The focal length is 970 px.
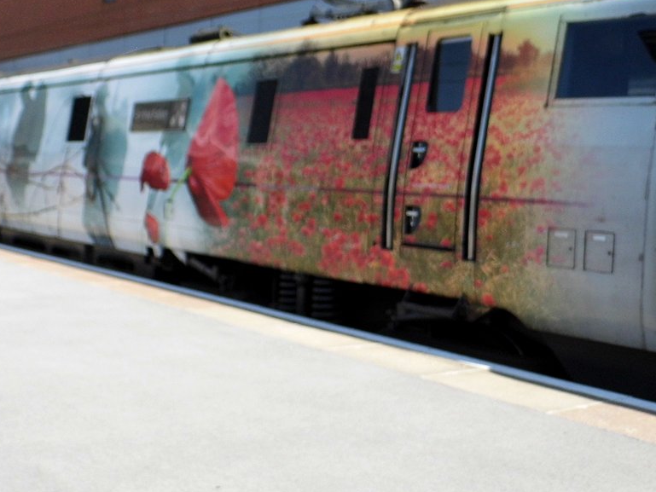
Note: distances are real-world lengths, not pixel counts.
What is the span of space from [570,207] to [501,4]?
5.72 feet

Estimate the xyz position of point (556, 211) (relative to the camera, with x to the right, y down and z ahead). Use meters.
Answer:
(1.55, -0.23, 6.53)

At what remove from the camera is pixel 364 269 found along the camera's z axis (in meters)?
8.13

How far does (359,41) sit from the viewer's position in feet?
28.1

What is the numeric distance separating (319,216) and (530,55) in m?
2.64

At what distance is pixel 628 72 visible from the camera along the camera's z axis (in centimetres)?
624

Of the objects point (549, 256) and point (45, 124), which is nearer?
point (549, 256)

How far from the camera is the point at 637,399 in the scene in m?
5.76

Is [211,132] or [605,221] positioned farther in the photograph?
[211,132]

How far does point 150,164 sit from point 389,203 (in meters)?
4.47

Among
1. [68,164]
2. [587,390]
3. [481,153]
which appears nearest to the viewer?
[587,390]

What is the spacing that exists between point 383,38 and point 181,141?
353 centimetres

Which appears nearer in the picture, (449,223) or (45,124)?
(449,223)

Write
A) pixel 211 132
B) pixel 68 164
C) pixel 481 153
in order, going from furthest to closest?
pixel 68 164 > pixel 211 132 > pixel 481 153

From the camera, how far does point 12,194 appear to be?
15318 millimetres

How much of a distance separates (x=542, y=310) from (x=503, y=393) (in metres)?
1.03

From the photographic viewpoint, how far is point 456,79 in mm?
7433

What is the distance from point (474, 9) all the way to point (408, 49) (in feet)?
2.45

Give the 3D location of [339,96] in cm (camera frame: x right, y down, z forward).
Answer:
(11, -134, 866)

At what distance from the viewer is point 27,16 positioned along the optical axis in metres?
34.2

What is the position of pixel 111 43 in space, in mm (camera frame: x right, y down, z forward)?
(-6419, -6022, 28629)

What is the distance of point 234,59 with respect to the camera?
10341 millimetres

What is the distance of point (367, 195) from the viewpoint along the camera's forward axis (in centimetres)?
812
